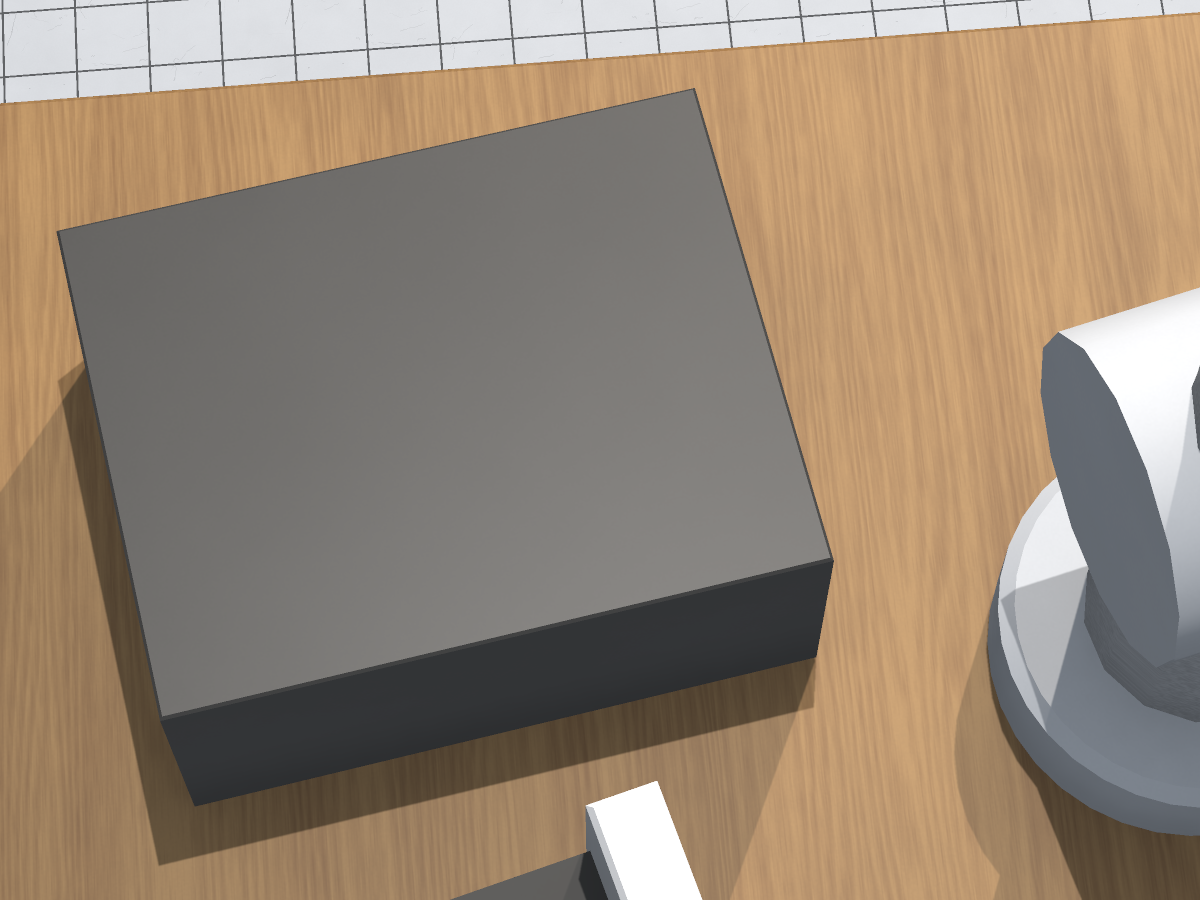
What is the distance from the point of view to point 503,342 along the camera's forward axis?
0.891m

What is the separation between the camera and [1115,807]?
2.991 ft

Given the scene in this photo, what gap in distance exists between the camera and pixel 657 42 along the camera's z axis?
81.29 inches

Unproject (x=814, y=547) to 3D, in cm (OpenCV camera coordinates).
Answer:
(5.5, 2.5, 86.9)

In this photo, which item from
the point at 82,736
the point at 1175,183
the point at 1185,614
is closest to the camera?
the point at 1185,614

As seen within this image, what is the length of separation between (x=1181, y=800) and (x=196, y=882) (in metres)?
0.264

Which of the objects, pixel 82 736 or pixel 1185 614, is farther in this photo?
pixel 82 736

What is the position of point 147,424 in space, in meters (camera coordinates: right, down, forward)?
(-0.117, -0.007, 0.882)

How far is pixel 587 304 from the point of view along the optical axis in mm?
895

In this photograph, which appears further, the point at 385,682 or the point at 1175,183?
the point at 1175,183

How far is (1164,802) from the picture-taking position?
89.4 centimetres

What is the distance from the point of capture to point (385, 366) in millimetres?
888

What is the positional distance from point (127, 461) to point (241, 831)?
11.3 cm

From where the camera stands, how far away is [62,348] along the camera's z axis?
0.977 meters

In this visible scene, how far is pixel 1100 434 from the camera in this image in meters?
0.784

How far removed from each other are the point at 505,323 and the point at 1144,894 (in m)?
0.231

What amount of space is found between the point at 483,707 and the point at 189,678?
3.53 inches

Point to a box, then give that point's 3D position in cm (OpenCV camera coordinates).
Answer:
(445,445), at (-4.0, -0.1, 88.0)
